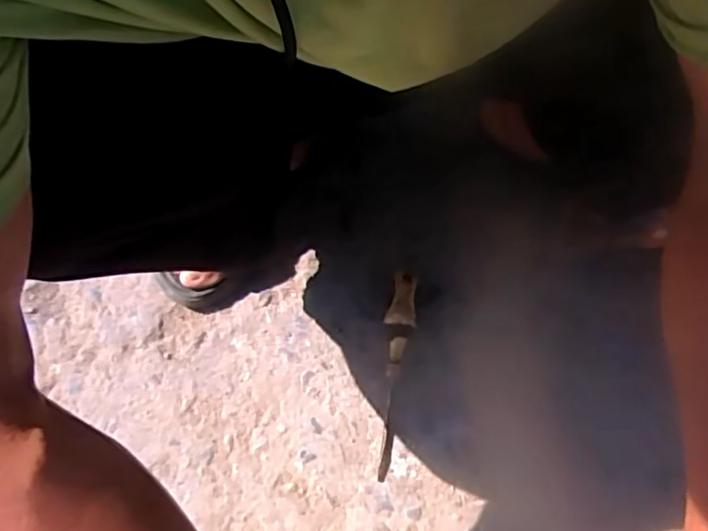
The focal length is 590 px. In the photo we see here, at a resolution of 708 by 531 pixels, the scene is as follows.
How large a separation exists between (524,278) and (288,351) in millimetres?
282

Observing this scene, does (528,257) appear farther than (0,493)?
Yes

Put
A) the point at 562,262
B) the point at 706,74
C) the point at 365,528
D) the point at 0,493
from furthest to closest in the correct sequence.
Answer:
1. the point at 562,262
2. the point at 365,528
3. the point at 706,74
4. the point at 0,493

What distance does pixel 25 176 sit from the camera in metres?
0.230

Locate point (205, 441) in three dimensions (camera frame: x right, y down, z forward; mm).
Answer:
(-150, 178, 597)

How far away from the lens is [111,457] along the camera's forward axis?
0.269 m

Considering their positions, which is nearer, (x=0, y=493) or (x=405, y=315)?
(x=0, y=493)

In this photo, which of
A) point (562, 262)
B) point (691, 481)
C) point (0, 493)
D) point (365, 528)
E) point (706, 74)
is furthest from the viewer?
point (562, 262)

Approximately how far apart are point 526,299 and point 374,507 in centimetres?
28.3

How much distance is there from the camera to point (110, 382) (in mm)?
613

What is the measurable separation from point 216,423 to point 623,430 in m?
0.426

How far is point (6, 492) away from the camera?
0.734 ft

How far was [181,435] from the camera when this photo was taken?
59.9 cm

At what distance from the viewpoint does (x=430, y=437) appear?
1.990 feet

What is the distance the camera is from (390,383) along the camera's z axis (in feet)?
2.004

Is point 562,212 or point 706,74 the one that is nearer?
point 706,74

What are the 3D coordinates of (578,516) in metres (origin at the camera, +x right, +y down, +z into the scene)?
(0.224, 0.250, 0.589)

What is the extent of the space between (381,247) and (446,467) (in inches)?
9.84

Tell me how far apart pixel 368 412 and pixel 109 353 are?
0.280m

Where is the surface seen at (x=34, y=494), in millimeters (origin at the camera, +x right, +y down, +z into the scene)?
(-123, 88, 228)

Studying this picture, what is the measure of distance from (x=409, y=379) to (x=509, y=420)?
0.380 ft

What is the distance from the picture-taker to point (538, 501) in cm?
59.2

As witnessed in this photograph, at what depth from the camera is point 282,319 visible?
64.2 centimetres
